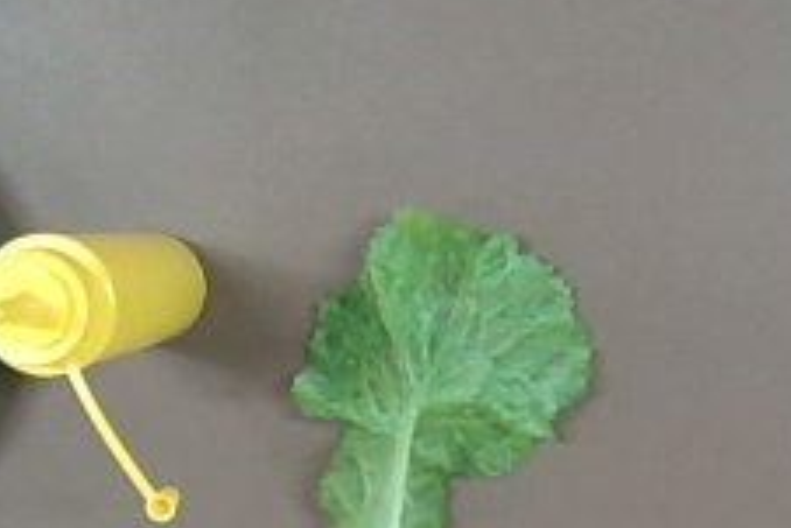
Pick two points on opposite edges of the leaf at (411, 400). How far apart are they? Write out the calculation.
Physical size ≈ 14.2 cm
Opposite edges: (325, 509), (530, 252)
Size in the image = √((530 - 325)² + (509 - 252)²) = 329 px
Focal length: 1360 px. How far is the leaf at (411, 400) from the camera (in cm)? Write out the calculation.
Distance from the camera = focal length · physical size / size in the image = 1360 · 14.2 / 329 = 58.7 cm
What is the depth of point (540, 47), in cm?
57.1
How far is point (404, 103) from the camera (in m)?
0.575
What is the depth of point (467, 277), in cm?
57.4
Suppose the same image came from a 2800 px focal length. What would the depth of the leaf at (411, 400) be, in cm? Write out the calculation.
Distance from the camera = focal length · physical size / size in the image = 2800 · 14.2 / 329 = 120.9 cm
